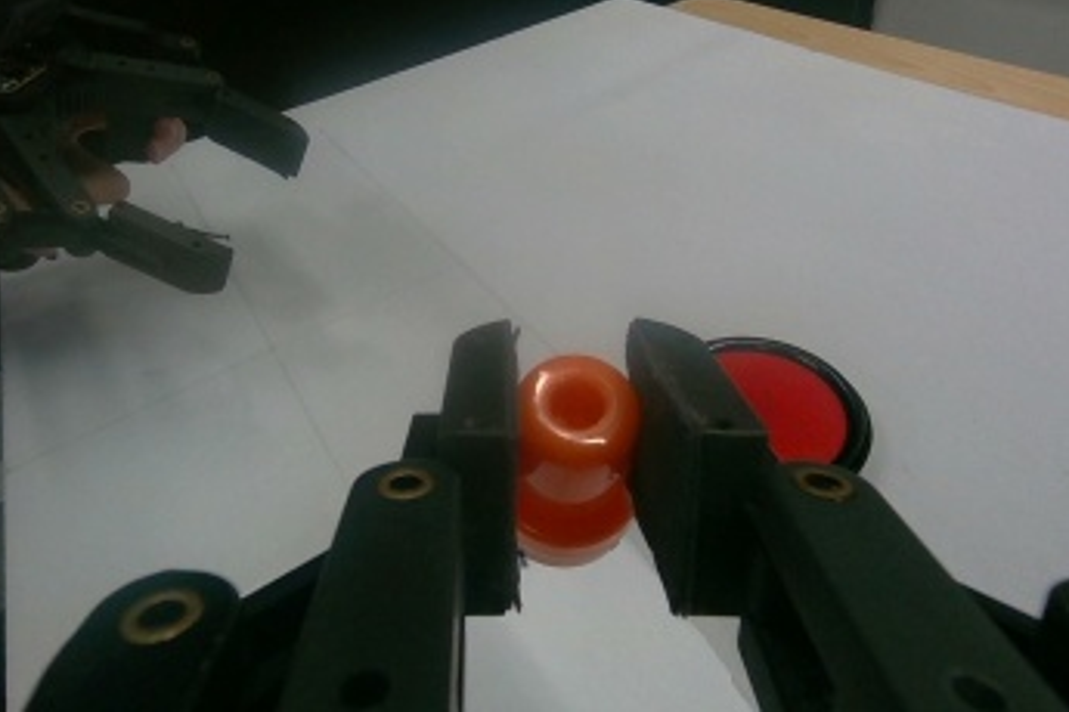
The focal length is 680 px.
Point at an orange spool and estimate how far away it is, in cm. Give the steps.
Pixel: (580, 413)
Edges: (579, 357), (579, 561)
Size in the image = 561 − 357 = 204 px
Actual size ≈ 2.9 cm
Depth = focal length × actual size ÷ size in the image = 680 × 2.9 ÷ 204 = 9.7 cm
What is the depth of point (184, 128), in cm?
28.4
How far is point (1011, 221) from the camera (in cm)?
28.6
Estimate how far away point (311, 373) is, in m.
0.272
